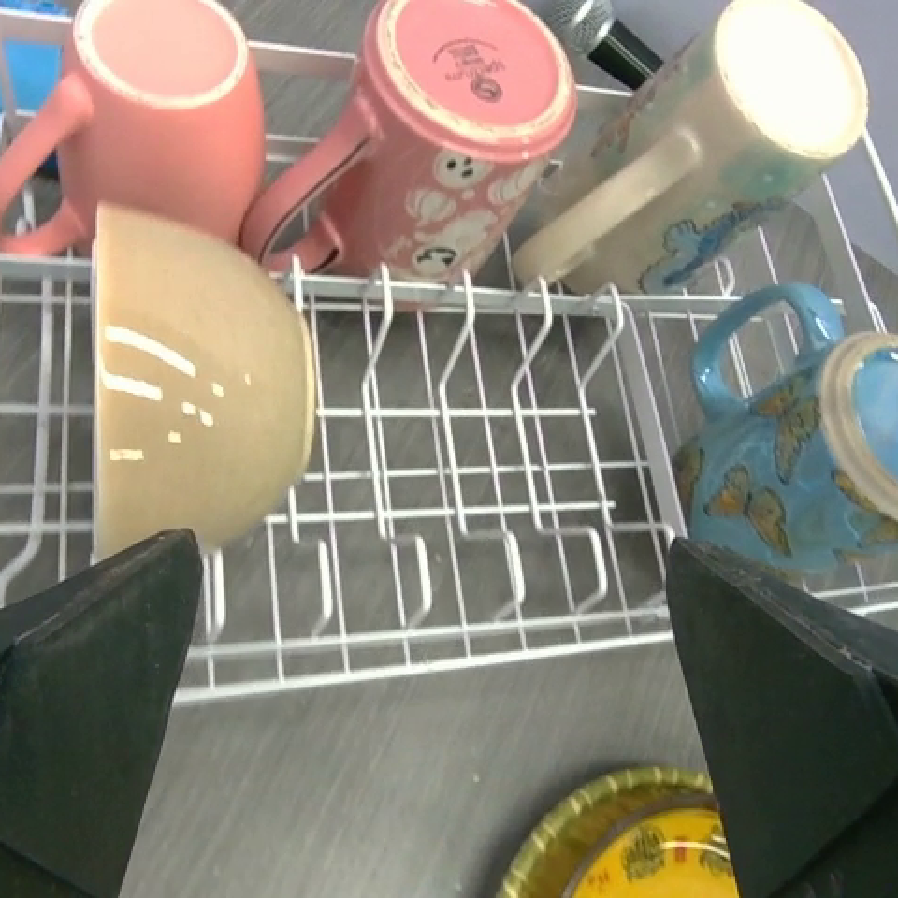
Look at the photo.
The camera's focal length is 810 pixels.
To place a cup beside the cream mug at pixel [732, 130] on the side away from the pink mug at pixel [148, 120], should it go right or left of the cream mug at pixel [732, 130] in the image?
Right.
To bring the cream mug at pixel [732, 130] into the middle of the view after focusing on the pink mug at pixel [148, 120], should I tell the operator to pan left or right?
Right.
